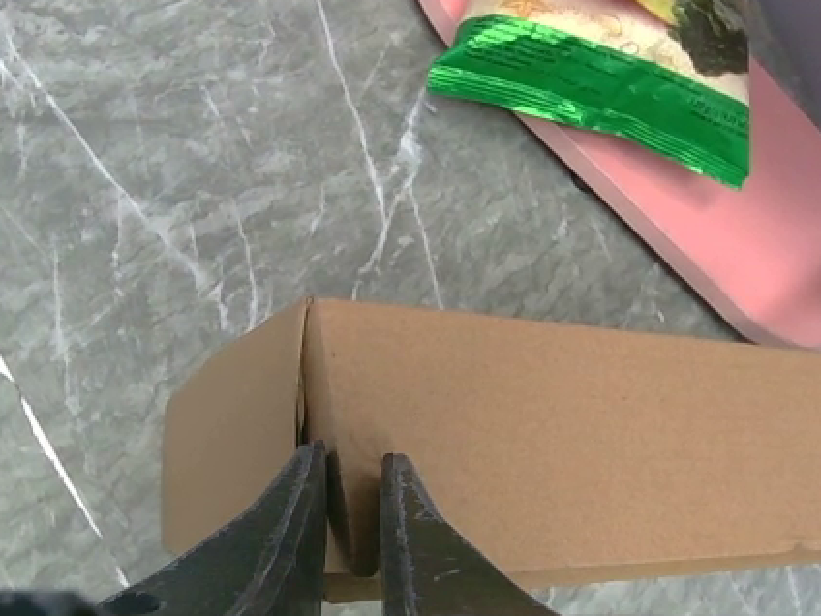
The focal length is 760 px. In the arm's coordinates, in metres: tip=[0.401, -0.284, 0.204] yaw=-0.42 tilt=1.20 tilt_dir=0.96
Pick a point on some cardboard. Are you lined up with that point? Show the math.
Cardboard: at (589, 452)
Going straight down, the gripper lands at: (356, 468)
Error right in the picture ≈ 0.058 m
Error up in the picture ≈ 0.008 m
Picture right, in the arm's axes = (cos(yaw), sin(yaw)) = (cos(-0.42), sin(-0.42)) = (0.913, -0.408)
Picture up, in the arm's axes = (-sin(yaw), cos(yaw)) = (0.408, 0.913)
Move = error right × picture right + error up × picture up = 0.058 × (0.913, -0.408) + 0.008 × (0.408, 0.913) = (0.056, -0.016) m
Goal = tip + move = (0.401, -0.284) + (0.056, -0.016) = (0.457, -0.300) m
Distance to move = √(0.056² + (-0.016)²) = 0.058 m
Lined up (within 0.02 m)? 0.058 ≥ 0.02, so no
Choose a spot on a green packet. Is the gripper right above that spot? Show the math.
Green packet: at (607, 24)
Going straight down, the gripper lands at: (356, 468)
Error right in the picture ≈ 0.166 m
Error up in the picture ≈ 0.242 m
Picture right, in the arm's axes = (cos(yaw), sin(yaw)) = (cos(-0.42), sin(-0.42)) = (0.913, -0.408)
Picture up, in the arm's axes = (-sin(yaw), cos(yaw)) = (0.408, 0.913)
Move = error right × picture right + error up × picture up = 0.166 × (0.913, -0.408) + 0.242 × (0.408, 0.913) = (0.250, 0.153) m
Goal = tip + move = (0.401, -0.284) + (0.250, 0.153) = (0.651, -0.131) m
Distance to move = √(0.250² + 0.153²) = 0.293 m
Lined up (within 0.02 m)? 0.293 ≥ 0.02, so no
